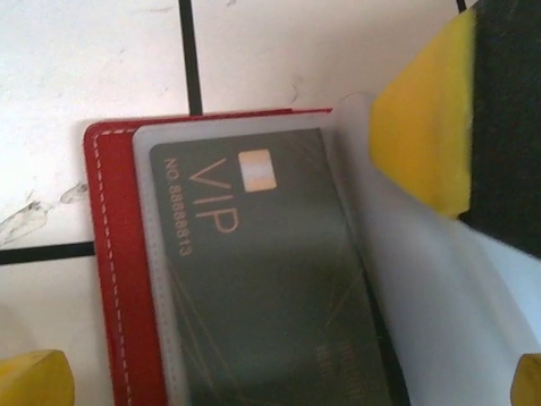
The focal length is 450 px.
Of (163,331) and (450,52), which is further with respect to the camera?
(163,331)

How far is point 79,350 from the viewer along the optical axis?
109mm

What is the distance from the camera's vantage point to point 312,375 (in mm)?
109

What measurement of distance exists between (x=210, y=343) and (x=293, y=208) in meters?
0.040

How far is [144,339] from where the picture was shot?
107 mm

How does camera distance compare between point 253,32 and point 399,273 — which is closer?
point 399,273

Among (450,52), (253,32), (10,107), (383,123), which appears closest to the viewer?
(450,52)

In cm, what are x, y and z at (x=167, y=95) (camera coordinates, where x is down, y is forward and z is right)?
(-3.1, 13.0, -2.9)

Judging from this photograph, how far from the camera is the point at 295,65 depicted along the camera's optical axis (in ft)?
0.464

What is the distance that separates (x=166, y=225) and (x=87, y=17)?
6.8 centimetres

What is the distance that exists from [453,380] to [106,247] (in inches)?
3.55

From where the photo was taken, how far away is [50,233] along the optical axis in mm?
115

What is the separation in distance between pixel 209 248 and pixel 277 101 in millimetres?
52

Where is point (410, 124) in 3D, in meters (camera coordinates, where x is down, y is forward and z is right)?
(-0.015, 0.085, 0.027)

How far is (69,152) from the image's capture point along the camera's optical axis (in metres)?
0.121

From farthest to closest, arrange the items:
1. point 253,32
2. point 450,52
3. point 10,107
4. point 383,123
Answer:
point 253,32 > point 10,107 > point 383,123 > point 450,52

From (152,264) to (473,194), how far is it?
74 mm

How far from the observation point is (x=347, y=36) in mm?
148

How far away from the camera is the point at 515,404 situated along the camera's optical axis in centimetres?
9.1

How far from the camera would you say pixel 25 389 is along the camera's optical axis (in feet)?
0.262

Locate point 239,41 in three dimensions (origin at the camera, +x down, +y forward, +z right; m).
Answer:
(-0.050, 0.139, -0.009)

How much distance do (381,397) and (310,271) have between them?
36mm

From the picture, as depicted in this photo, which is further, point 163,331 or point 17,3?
point 17,3
